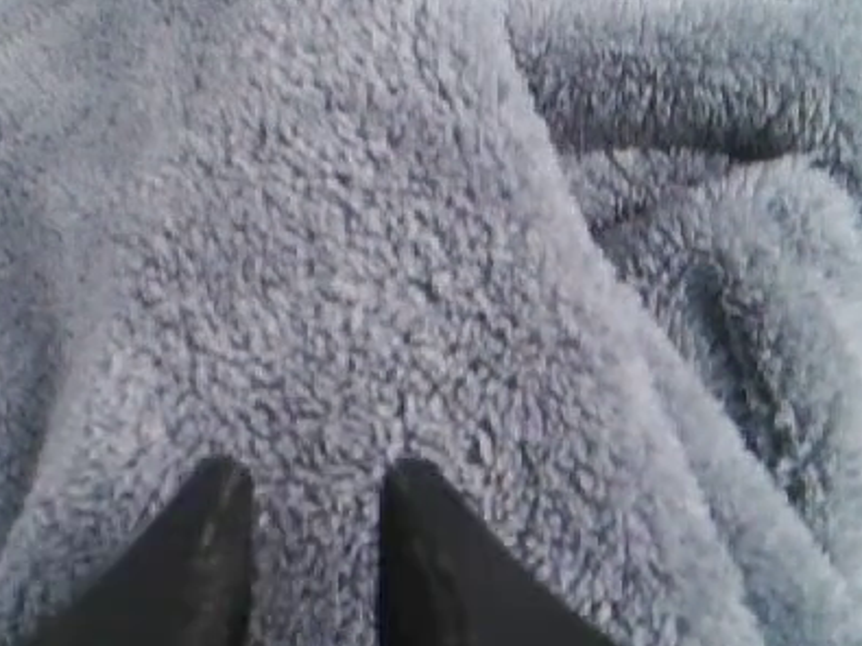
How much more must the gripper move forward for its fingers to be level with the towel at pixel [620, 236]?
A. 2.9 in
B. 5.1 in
A
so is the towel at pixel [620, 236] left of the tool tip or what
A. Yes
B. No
B
